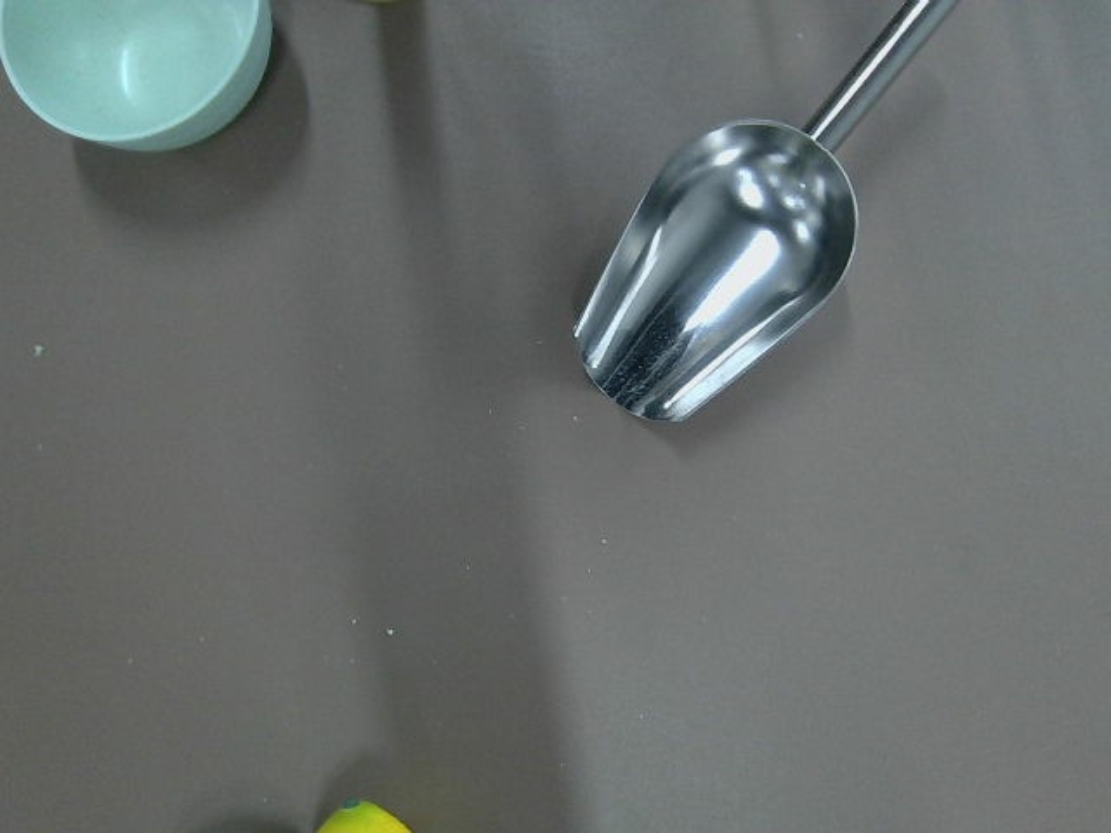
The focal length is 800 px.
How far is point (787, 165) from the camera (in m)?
0.368
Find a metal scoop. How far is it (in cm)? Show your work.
Position in the image: (735, 247)
Endpoints: (700, 138), (851, 249)
Span in the image = sqrt((851 - 700)^2 + (249 - 138)^2) = 187 px
True span ≈ 8.6 cm
Depth = focal length * true span / span in the image = 800 * 8.6 / 187 = 36.8 cm
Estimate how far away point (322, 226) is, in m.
0.423
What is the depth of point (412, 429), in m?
0.411
